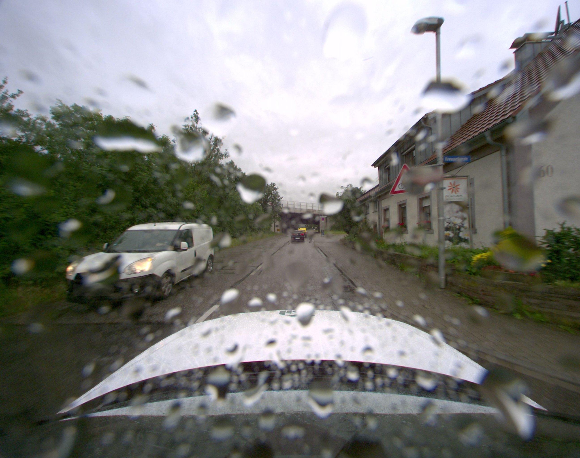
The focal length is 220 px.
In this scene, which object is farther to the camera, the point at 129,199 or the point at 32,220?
the point at 129,199

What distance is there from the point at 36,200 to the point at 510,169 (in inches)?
479

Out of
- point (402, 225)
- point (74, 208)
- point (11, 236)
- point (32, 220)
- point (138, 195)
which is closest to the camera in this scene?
point (11, 236)

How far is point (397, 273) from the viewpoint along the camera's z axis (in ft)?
21.5

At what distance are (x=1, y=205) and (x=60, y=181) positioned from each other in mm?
3315

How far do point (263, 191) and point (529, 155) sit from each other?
54.2m

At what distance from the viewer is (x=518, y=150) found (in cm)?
583

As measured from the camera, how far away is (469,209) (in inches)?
307

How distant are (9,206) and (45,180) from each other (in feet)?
13.8

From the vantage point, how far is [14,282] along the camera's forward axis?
4.44m

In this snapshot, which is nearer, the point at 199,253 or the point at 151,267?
the point at 151,267

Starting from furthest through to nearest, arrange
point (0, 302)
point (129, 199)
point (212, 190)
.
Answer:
point (212, 190), point (129, 199), point (0, 302)

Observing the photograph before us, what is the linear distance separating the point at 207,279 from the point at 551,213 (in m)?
9.70

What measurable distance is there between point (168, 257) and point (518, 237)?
8913mm

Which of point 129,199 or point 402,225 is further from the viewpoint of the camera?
point 402,225

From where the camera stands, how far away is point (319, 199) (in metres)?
45.1

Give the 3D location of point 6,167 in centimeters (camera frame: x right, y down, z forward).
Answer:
(-951, -198, 719)

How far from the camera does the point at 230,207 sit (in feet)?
91.7

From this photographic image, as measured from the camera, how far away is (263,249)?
52.2 feet

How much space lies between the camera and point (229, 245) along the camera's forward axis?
18.8 m

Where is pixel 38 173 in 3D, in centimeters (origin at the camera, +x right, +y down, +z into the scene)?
(-901, -189, 765)

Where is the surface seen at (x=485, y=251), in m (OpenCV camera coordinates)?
(4.35, 0.54, 4.94)

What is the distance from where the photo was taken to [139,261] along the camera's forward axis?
4439mm
